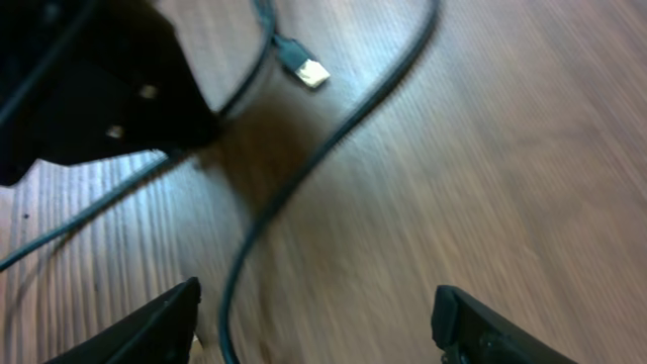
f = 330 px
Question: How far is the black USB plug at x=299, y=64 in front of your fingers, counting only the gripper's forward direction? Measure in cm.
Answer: Estimated 12.5 centimeters.

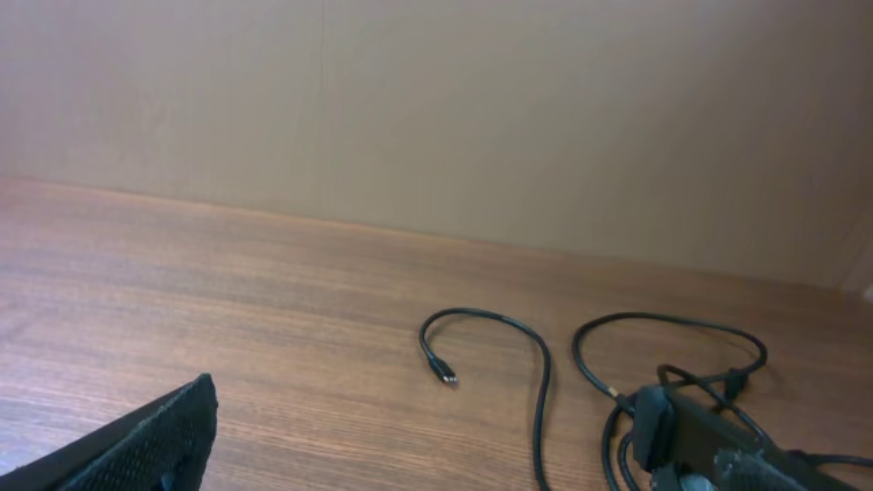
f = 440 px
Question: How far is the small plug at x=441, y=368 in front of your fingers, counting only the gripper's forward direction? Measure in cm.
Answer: Estimated 22.7 centimeters.

